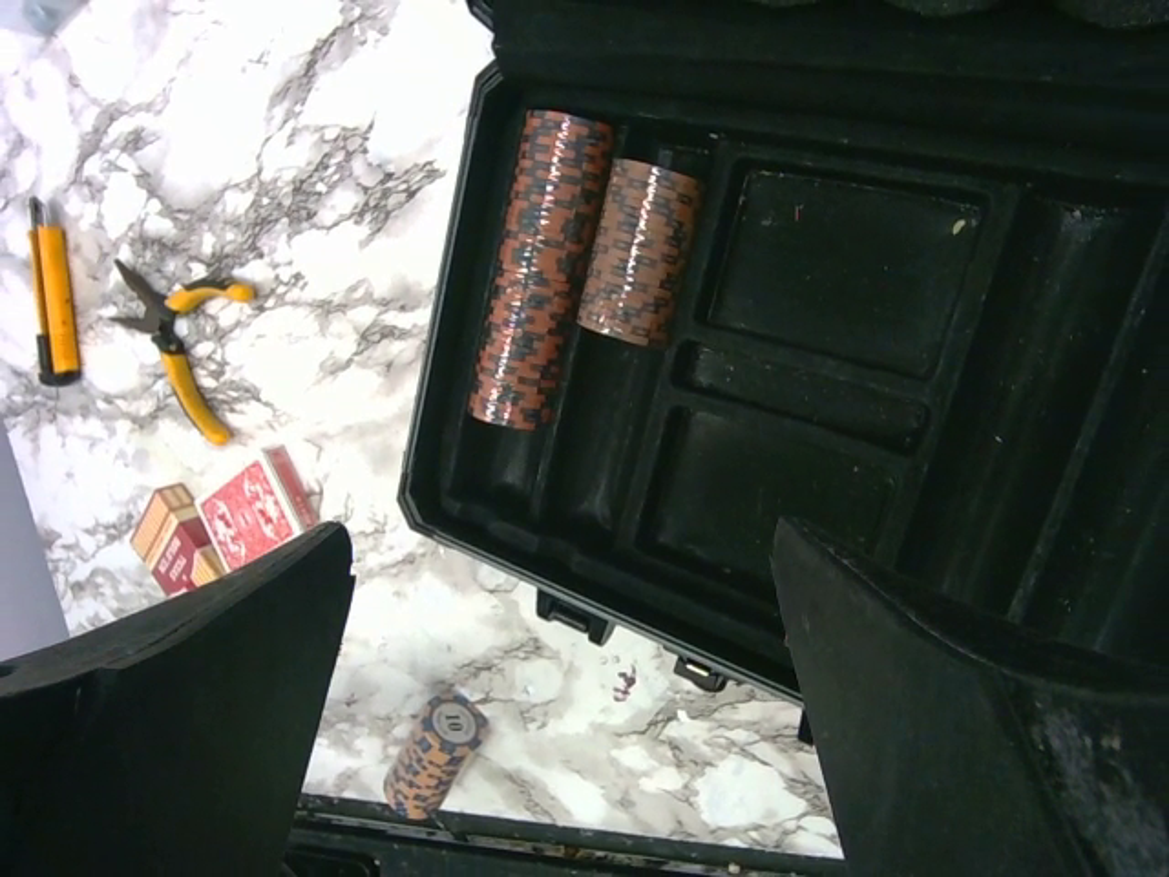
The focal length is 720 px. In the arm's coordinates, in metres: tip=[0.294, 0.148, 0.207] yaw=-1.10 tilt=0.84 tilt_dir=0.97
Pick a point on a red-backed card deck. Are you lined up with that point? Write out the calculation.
Red-backed card deck: pixel (262, 507)
Going straight down, the gripper lands at: (771, 432)
Gap right in the picture ≈ -0.335 m
Gap up in the picture ≈ -0.067 m
Picture right, in the arm's axes = (cos(yaw), sin(yaw)) = (cos(-1.10), sin(-1.10)) = (0.454, -0.891)
Picture up, in the arm's axes = (-sin(yaw), cos(yaw)) = (0.891, 0.454)
Move = gap right * picture right + gap up * picture up = -0.335 * (0.454, -0.891) + (-0.067) * (0.891, 0.454) = (-0.212, 0.268) m
Goal = tip + move = (0.294, 0.148) + (-0.212, 0.268) = (0.082, 0.416) m
Length of the move = sqrt((-0.212)^2 + 0.268^2) = 0.342 m
Lined up (within 0.02 m)? 0.342 >= 0.02, so no
